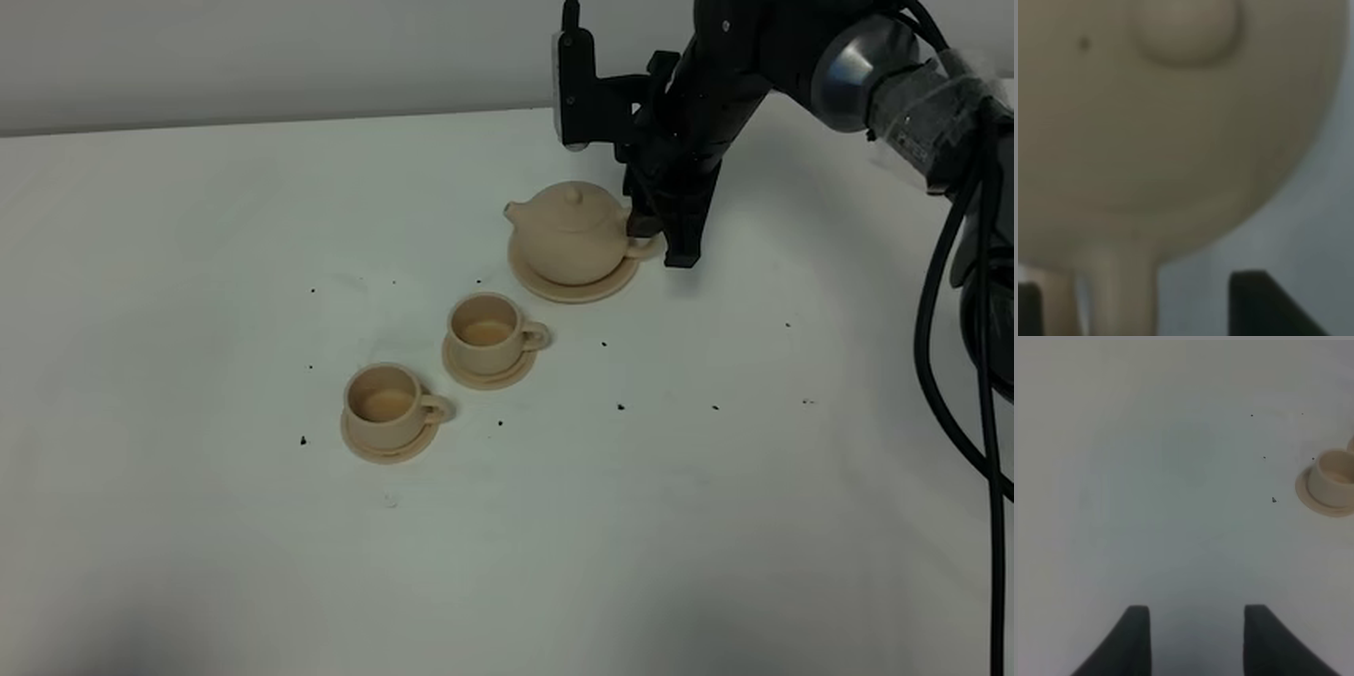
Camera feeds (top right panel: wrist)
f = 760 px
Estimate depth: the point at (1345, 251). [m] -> 0.21 meters
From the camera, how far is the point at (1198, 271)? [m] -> 0.20 meters
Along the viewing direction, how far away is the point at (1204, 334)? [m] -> 0.20 meters
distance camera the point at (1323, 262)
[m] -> 0.21 meters
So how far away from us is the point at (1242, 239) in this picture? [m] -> 0.20 meters
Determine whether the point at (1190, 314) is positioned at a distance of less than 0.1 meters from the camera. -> no
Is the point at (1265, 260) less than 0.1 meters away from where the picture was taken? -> no
